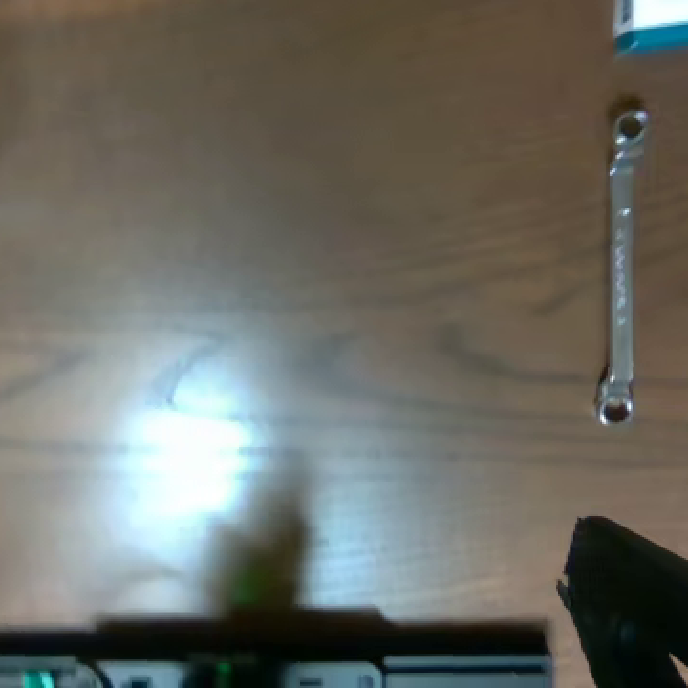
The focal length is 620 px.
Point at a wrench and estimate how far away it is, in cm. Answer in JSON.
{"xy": [616, 394], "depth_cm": 33.7}
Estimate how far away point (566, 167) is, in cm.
31.5
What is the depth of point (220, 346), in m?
0.364
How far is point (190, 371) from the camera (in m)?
0.370
